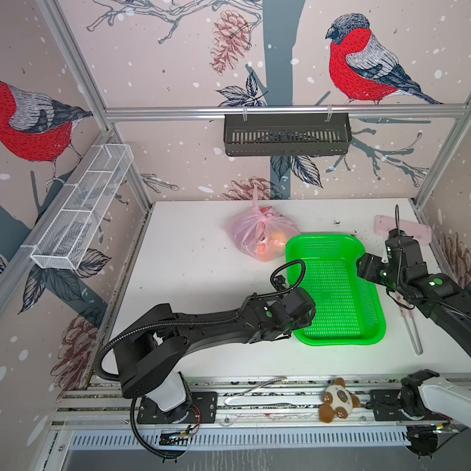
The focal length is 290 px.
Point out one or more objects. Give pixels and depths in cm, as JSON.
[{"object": "plush panda toy", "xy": [338, 400], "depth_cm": 72.9}, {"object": "black hanging wire basket", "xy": [245, 134], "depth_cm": 97.4}]
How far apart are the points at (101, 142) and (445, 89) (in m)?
1.136
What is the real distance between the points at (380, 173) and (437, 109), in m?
0.308
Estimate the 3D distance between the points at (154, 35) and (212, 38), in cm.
16.7
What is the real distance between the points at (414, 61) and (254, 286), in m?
0.877
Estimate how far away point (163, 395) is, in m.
0.572
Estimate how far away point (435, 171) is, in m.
1.145
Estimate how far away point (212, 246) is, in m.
1.100
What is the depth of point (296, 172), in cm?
120.0
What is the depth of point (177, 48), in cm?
83.2
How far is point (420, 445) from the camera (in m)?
0.687
